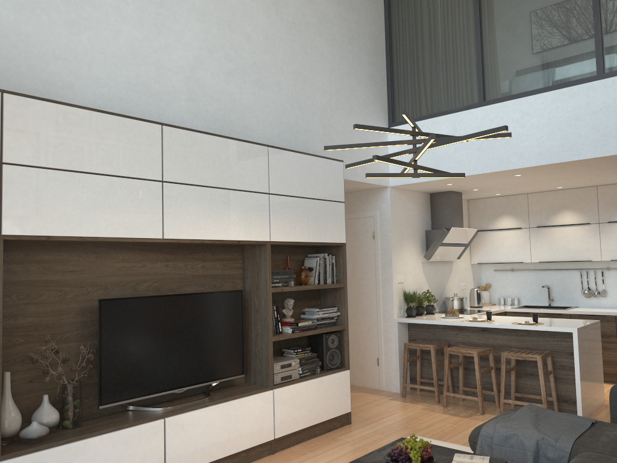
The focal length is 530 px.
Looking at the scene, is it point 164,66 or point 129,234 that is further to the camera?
point 164,66

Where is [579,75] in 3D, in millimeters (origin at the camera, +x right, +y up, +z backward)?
(2540, 1461, -5011)

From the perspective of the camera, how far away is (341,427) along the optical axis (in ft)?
16.1

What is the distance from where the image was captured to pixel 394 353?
20.4ft

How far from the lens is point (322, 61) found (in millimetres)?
5542

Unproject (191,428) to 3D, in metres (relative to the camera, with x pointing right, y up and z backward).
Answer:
(-0.80, -1.35, -3.67)

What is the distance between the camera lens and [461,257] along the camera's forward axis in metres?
7.60

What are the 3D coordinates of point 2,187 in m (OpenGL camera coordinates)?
(-1.66, 0.24, -2.89)

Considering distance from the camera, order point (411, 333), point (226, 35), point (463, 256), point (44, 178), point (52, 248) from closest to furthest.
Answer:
point (44, 178), point (52, 248), point (226, 35), point (411, 333), point (463, 256)

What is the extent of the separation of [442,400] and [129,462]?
3564 millimetres

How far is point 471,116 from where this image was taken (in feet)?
18.6

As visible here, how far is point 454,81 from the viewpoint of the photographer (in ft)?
19.2

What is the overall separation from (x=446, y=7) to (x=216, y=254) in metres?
3.88

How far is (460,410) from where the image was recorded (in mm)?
5349

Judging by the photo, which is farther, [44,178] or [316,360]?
[316,360]

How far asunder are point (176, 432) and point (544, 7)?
506cm

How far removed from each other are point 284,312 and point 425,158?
252 centimetres

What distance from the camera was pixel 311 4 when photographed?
547 centimetres

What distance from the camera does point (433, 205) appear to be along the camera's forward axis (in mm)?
7006

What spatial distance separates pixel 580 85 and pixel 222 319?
3.88 m

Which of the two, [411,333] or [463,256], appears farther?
[463,256]

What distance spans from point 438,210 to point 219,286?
3635mm

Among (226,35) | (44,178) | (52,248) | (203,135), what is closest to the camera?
(44,178)
